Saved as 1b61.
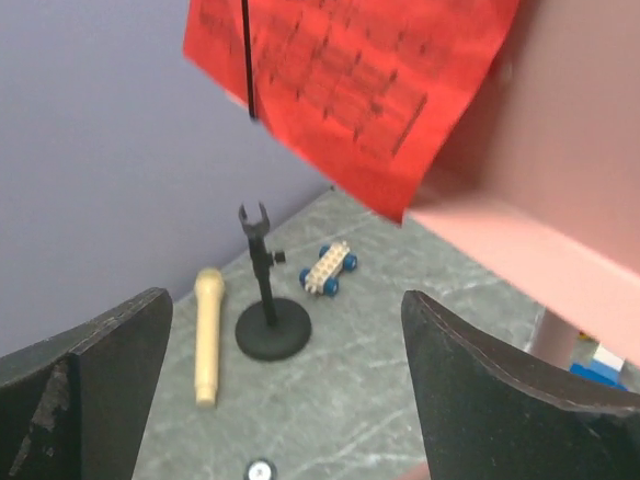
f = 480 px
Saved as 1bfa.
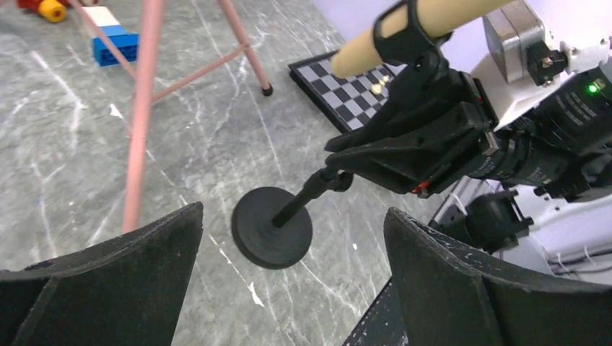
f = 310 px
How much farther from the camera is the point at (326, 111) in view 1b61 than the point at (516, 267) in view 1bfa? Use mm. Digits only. 134
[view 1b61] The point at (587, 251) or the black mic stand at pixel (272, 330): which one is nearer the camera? point at (587, 251)
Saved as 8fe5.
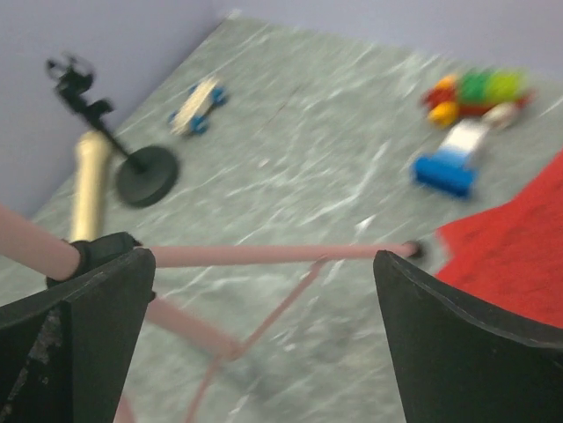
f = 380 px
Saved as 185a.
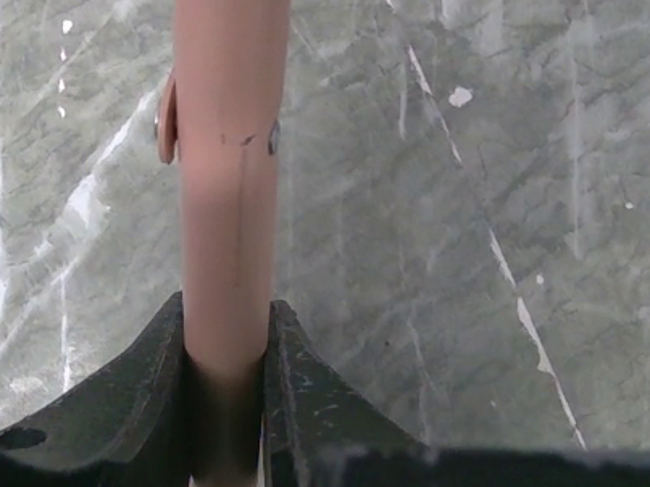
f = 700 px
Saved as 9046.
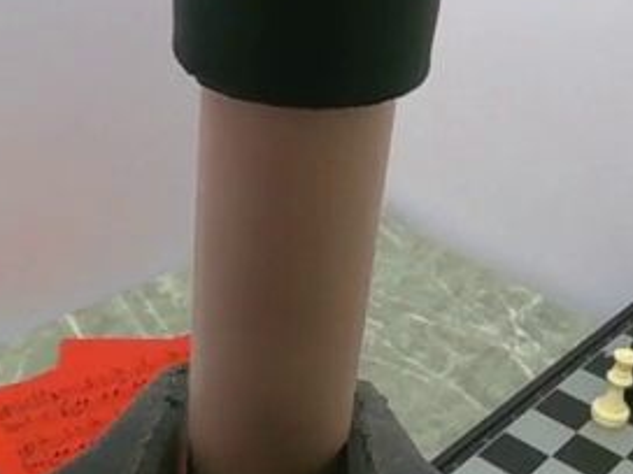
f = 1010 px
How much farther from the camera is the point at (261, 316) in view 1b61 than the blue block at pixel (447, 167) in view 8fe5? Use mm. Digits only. 304
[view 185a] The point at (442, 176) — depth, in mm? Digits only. 216
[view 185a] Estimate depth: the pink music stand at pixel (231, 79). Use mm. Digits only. 77
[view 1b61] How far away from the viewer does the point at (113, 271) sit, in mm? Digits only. 694
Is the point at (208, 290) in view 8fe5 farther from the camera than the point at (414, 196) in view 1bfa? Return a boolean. false
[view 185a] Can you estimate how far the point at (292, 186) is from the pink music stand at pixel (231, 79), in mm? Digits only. 135
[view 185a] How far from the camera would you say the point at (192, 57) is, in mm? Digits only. 77
